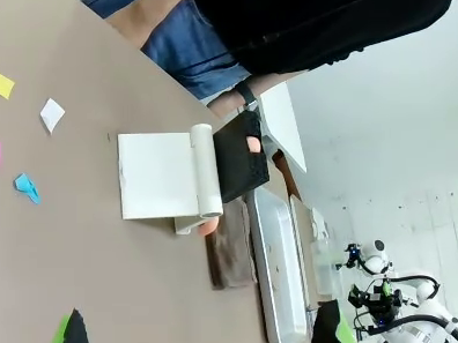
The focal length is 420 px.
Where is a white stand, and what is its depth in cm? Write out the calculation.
Location: (169, 179)
Endpoints: (120, 188), (218, 176)
Span in the image = sqrt((218 - 120)**2 + (188 - 176)**2) = 99 px
Actual span ~ 11.0 cm
Distance = focal length * actual span / span in the image = 420 * 11.0 / 99 = 46.7 cm
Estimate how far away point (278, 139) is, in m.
1.352
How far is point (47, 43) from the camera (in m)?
0.411
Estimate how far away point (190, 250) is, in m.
0.584
